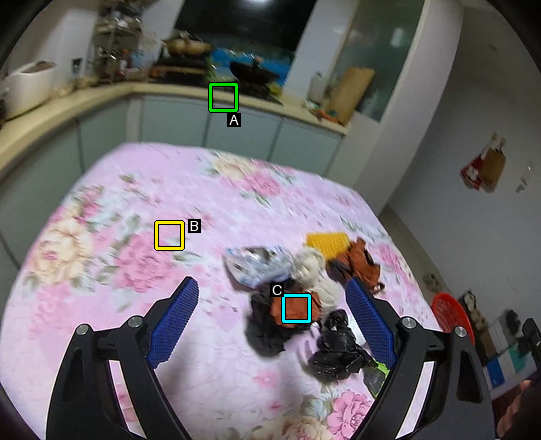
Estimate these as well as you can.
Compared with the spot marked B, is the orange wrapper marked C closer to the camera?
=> Yes
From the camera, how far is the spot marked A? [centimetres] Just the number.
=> 85
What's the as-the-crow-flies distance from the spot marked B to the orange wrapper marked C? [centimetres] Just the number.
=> 19
